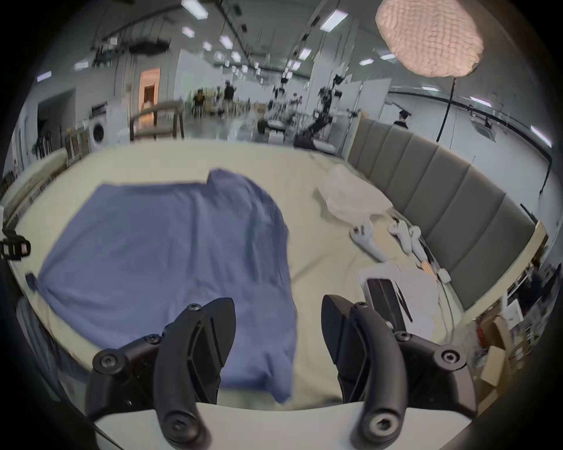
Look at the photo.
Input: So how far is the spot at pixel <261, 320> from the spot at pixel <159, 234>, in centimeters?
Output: 28.0 cm.
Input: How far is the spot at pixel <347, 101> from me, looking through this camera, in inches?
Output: 111.9 in.
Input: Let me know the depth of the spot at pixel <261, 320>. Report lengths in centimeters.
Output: 22.9 cm.
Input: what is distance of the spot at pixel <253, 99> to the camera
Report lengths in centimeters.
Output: 582.3 cm.
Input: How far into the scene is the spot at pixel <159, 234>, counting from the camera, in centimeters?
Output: 30.3 cm.
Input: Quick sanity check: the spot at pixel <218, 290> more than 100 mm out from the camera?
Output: Yes.
